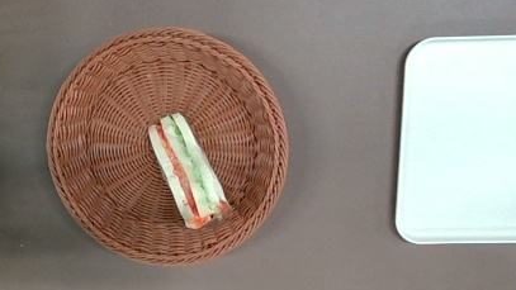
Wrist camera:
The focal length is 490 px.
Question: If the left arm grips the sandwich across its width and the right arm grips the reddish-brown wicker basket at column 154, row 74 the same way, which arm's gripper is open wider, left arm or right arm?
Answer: Right arm.

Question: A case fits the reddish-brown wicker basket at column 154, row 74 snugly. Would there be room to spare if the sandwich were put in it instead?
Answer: Yes.

